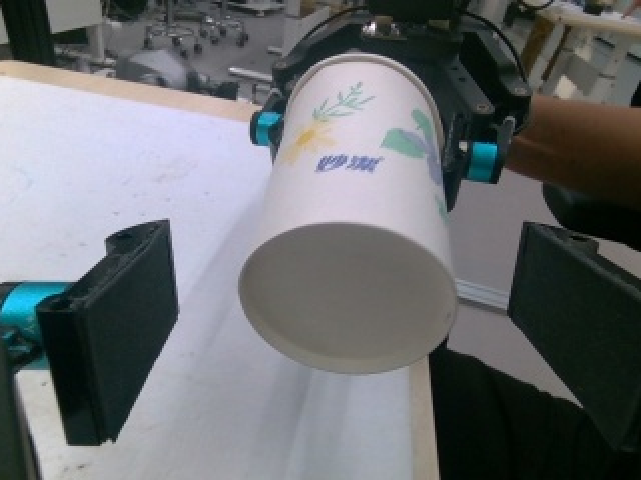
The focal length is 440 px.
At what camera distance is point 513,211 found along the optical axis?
5.557 ft

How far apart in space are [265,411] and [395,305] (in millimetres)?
150

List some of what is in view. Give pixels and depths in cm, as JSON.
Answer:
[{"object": "cup", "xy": [351, 261], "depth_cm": 8.8}]

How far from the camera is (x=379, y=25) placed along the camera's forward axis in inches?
8.37

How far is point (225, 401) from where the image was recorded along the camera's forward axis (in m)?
0.216

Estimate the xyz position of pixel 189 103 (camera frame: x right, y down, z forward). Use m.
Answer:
(-0.172, -0.180, 0.564)

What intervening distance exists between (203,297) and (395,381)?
0.126 meters

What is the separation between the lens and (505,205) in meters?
1.727

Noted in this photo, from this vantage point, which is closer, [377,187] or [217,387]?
[377,187]

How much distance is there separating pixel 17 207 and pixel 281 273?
298mm

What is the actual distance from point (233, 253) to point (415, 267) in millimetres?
240

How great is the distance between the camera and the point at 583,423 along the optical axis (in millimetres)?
374

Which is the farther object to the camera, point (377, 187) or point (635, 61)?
point (635, 61)

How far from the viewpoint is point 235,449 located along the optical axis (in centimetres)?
19.8

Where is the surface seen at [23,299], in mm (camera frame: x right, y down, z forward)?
(-52, 10, 74)

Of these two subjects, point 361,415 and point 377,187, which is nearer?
point 377,187

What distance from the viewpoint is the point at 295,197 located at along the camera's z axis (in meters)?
0.111

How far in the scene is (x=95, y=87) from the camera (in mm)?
559
